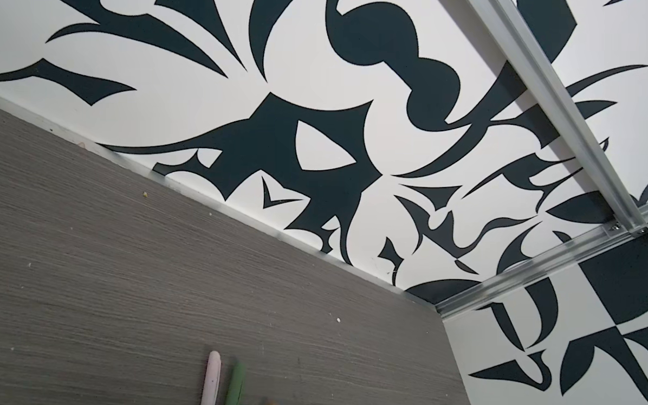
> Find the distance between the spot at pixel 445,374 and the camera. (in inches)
The camera sees the spot at pixel 445,374 at a depth of 30.5 inches.
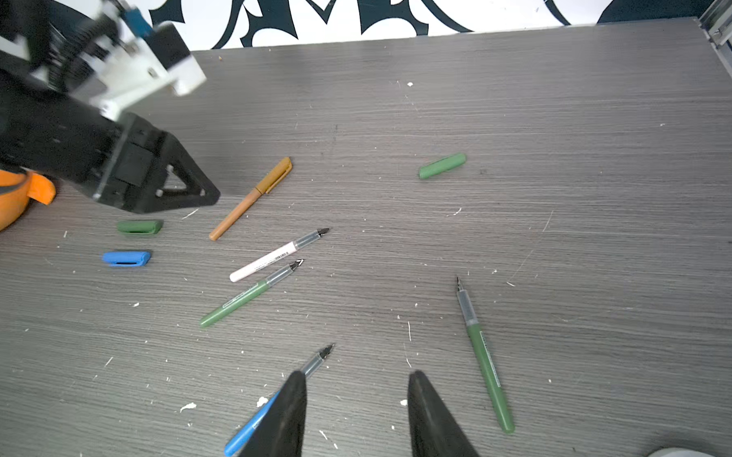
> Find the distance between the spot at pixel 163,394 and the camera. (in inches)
The camera sees the spot at pixel 163,394 at a depth of 10.7 inches.
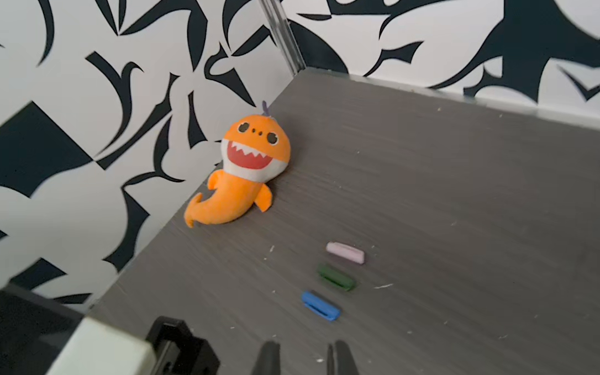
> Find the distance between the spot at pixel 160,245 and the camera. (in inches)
The camera sees the spot at pixel 160,245 at a depth of 27.9 inches.
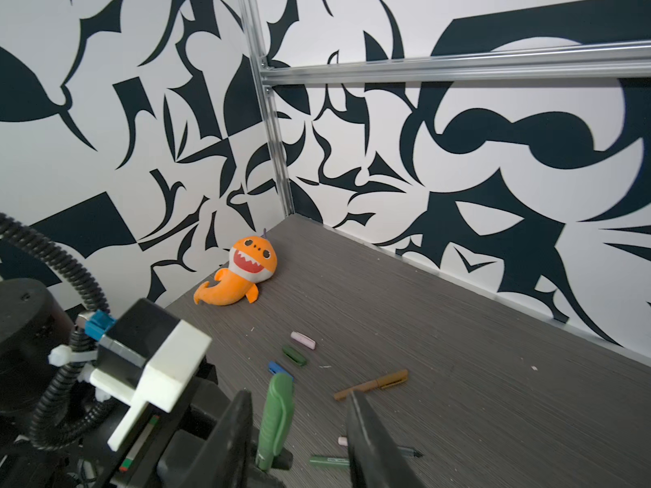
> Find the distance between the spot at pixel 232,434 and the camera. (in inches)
The camera sees the spot at pixel 232,434 at a depth of 2.7 inches.
